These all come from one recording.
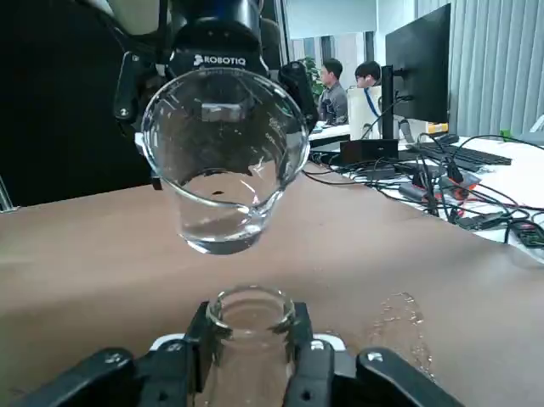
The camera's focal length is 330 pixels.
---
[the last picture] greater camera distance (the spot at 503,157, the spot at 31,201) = The spot at 31,201
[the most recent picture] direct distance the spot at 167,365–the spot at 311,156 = 50.7 inches
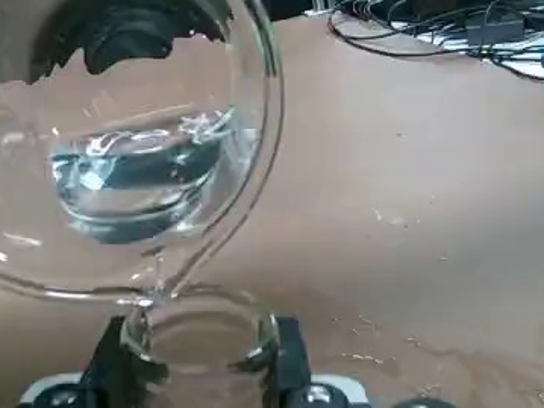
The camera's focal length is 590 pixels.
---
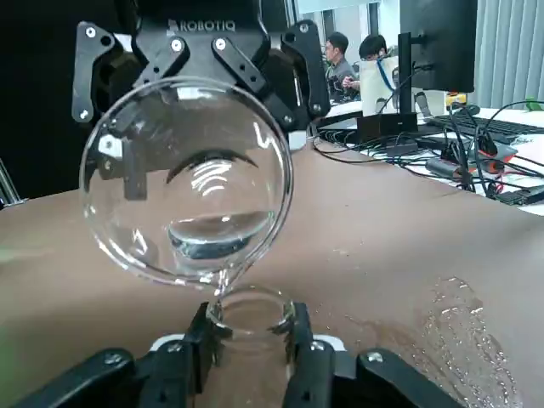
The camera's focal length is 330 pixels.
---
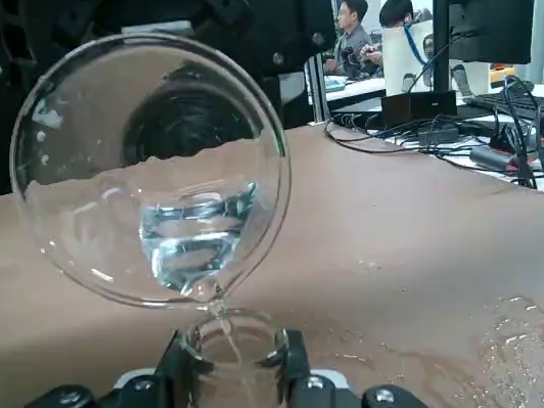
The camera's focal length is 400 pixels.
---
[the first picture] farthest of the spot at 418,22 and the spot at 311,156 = The spot at 311,156
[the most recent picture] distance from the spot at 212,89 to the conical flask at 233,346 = 5.1 inches
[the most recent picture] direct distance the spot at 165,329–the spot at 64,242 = 9.7 inches
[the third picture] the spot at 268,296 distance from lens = 6.2 inches
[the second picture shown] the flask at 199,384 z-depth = 5.3 inches
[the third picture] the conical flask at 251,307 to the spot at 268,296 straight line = 0.4 inches
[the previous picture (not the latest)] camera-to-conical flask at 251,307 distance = 6.0 inches
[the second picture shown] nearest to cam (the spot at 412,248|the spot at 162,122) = The spot at 162,122
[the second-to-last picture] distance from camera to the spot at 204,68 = 8.0 inches
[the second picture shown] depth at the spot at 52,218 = 8.3 inches
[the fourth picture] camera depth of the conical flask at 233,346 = 5.7 inches
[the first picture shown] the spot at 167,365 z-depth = 3.9 inches
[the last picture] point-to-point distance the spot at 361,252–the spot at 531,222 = 8.7 inches
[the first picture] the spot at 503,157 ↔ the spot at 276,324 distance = 43.5 inches
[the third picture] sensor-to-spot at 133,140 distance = 7.4 inches
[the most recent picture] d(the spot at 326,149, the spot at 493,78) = 31.4 inches
